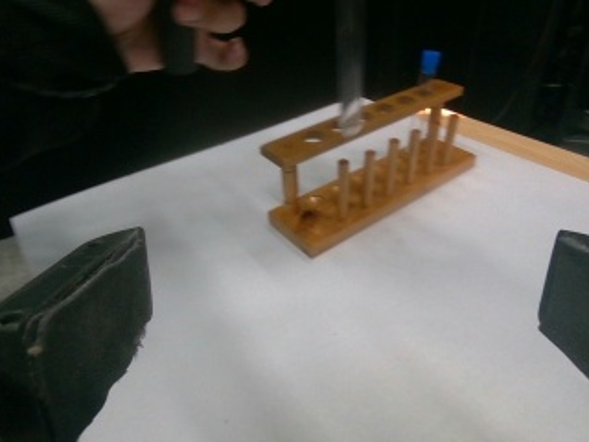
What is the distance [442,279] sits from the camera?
12.58 inches

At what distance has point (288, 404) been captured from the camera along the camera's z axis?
9.65 inches

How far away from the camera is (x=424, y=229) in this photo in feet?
1.214

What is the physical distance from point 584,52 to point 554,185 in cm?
127.5

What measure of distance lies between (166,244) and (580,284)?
1.150ft

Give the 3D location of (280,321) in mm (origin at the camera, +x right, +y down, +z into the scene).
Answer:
(-10, 74, 296)

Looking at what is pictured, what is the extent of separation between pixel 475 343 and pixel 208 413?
181mm

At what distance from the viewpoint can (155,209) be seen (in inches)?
16.73

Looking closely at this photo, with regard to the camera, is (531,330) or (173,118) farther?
(173,118)

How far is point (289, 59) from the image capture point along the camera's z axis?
1.349 metres

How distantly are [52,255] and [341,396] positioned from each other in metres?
0.296

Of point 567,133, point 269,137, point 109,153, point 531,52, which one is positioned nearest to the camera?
point 269,137

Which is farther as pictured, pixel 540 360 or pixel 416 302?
pixel 416 302

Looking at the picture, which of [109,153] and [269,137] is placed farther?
[109,153]

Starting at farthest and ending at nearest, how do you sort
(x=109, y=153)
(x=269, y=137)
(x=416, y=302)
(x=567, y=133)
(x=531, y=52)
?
(x=567, y=133) → (x=531, y=52) → (x=109, y=153) → (x=269, y=137) → (x=416, y=302)

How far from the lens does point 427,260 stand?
0.337 metres

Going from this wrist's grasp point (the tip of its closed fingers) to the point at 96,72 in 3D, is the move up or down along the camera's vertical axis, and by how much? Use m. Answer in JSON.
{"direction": "up", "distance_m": 0.101}

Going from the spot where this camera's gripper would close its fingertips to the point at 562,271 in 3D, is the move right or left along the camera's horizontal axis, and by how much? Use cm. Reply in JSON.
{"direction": "right", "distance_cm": 4.1}

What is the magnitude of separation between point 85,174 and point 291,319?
3.802 feet

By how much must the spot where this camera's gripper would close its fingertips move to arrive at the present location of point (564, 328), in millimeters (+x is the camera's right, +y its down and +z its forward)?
(42, 15, -35)

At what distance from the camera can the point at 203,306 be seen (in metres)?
0.313

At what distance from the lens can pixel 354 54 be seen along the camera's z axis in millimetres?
223

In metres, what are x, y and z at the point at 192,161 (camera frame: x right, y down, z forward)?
(-0.128, -0.075, 0.504)

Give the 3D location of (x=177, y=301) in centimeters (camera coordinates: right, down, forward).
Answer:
(-9.3, 6.4, 31.9)

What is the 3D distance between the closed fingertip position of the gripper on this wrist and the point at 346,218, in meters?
0.256

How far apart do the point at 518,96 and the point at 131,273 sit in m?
1.661

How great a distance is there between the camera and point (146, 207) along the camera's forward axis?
0.428 m
